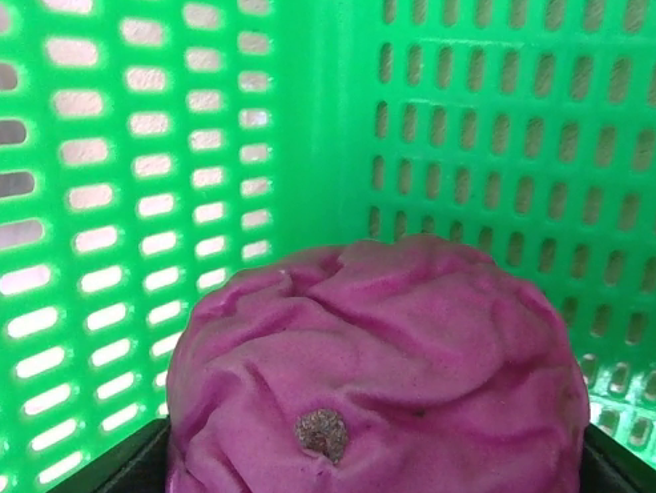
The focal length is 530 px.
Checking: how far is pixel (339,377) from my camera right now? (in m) 0.08 meters
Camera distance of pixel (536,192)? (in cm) 10 centimeters
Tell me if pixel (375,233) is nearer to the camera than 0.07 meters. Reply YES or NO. NO
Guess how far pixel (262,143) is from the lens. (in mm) 113 millimeters
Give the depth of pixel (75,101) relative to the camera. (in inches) 3 inches
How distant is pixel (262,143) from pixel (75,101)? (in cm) 4 centimeters
